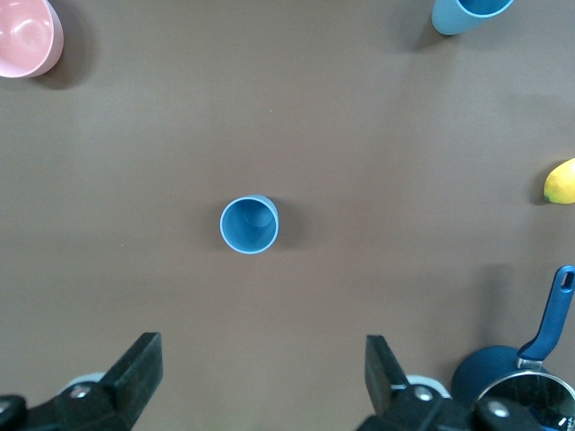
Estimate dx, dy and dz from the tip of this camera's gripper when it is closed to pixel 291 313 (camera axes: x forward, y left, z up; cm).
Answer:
(43.9, -1.4, -10.8)

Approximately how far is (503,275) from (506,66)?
331mm

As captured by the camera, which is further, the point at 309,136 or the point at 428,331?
the point at 428,331

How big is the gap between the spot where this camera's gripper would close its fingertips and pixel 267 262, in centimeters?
42.5

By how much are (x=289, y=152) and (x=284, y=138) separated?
2.3 centimetres

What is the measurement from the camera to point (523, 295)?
0.583 metres

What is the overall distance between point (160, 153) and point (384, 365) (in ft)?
1.719

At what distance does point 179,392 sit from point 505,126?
721 millimetres

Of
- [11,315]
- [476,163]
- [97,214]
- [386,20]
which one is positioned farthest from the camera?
[11,315]

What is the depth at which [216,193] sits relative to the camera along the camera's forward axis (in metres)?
0.569

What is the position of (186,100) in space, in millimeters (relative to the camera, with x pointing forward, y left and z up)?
(543, 162, 183)

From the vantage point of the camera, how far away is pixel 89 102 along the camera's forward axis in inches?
21.60

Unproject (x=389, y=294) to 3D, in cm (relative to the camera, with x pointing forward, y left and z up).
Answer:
(59.1, -17.0, -13.3)

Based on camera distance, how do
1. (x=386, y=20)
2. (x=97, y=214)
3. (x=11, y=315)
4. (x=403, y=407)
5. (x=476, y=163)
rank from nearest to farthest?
(x=403, y=407) < (x=386, y=20) < (x=476, y=163) < (x=97, y=214) < (x=11, y=315)

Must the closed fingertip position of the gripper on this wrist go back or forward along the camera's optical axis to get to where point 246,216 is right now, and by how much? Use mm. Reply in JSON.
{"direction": "forward", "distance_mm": 407}

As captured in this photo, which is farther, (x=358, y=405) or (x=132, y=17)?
(x=358, y=405)

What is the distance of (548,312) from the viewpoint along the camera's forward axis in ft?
1.598

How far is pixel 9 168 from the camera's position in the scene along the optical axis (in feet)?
1.876

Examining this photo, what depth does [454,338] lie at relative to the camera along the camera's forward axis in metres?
0.601

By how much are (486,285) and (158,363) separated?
584 mm

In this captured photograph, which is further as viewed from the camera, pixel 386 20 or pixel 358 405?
pixel 358 405

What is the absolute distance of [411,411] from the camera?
0.315ft

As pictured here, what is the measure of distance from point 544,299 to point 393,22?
51.6cm

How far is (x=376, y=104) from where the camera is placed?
53.4 centimetres

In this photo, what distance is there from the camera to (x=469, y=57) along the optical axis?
0.518 meters

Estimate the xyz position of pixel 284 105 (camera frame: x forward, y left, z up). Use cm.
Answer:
(54.0, 0.8, 17.3)

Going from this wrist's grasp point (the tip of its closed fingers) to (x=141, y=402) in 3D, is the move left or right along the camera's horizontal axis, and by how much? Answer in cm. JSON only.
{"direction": "left", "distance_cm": 4.5}
